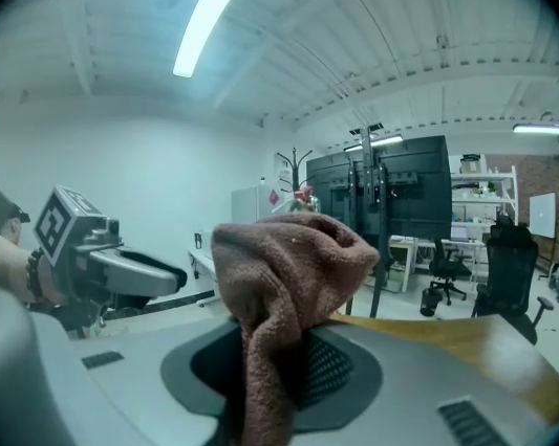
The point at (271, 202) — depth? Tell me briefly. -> Maybe 6.5 ft.
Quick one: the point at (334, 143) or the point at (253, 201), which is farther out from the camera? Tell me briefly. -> I'd go with the point at (334, 143).
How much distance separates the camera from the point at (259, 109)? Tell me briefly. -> The camera is 7.6 ft from the point at (259, 109).
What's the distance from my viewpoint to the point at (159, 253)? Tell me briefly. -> I'd say 5.4 ft.
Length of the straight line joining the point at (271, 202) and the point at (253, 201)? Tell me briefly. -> Close to 0.8 ft.
